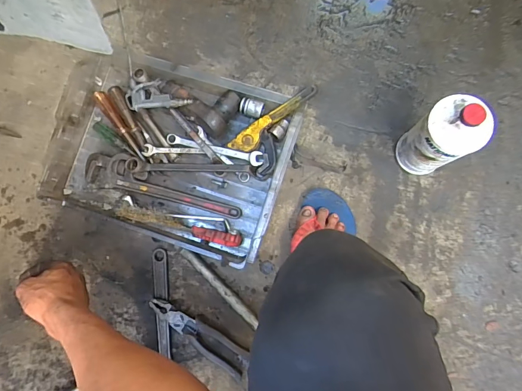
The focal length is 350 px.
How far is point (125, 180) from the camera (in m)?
0.683
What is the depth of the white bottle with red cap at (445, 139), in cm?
57.0
